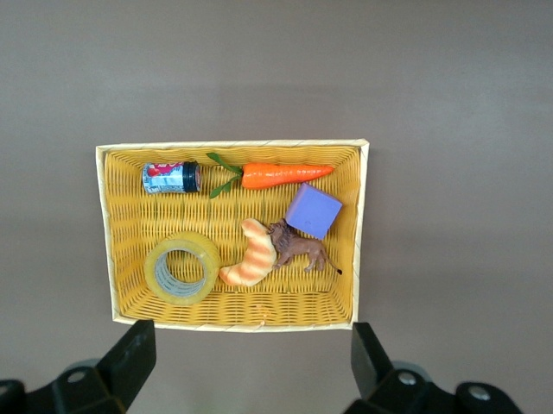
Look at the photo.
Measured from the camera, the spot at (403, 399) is 9.4 centimeters away.
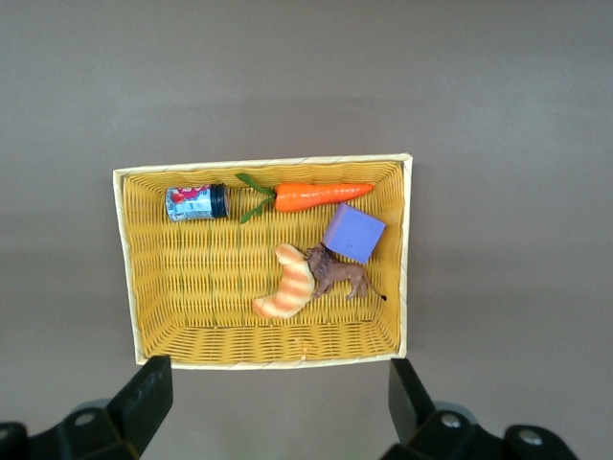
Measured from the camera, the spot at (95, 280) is 56.5 centimeters away.
